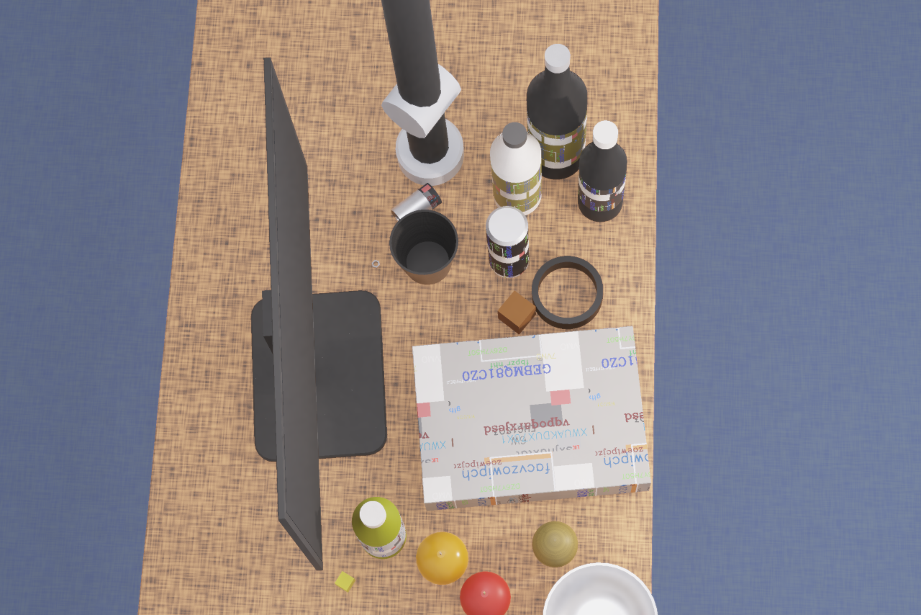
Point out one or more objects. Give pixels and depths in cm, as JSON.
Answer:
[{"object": "box", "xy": [530, 418], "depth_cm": 224.6}, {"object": "cube", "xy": [345, 581], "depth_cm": 222.8}]

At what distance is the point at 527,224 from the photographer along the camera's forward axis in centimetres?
223.7

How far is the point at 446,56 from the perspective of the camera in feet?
8.058

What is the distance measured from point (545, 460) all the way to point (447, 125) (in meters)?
0.475

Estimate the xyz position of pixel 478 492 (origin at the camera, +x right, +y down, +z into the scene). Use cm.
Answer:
(2.2, 22.8, 222.1)

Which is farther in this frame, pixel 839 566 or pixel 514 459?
pixel 839 566

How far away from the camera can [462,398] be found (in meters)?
2.258

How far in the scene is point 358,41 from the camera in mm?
2469

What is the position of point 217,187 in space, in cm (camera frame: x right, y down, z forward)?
(-32.6, -16.1, 241.4)

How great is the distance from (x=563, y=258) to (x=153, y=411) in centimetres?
99.6

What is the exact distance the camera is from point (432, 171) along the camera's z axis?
2368 mm

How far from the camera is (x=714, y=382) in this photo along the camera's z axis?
3017 millimetres

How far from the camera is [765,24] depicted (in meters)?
3.211

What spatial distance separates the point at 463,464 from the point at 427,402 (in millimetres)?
90

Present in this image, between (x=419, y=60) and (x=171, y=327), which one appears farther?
(x=171, y=327)

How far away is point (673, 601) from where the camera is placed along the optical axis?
2.910 meters

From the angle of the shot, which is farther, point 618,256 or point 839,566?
point 839,566

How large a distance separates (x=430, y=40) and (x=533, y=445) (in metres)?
0.525
